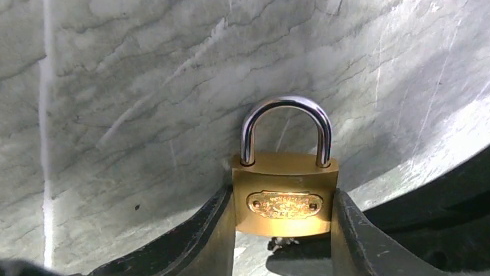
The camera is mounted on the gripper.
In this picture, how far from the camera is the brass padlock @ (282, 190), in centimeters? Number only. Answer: 13.6
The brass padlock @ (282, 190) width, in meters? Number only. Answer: 0.037
